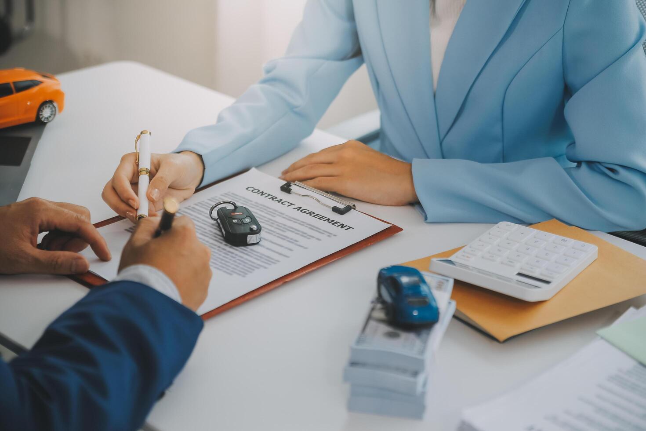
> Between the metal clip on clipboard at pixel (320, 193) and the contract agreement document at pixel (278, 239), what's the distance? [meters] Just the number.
0.128
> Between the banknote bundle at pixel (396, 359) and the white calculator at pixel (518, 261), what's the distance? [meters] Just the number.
0.229
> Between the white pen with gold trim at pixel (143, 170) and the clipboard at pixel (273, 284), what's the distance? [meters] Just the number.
0.238
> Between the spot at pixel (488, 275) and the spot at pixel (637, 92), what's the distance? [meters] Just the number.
0.316
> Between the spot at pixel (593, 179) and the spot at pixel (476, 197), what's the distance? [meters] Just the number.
0.141
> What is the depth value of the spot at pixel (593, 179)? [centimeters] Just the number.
107.0
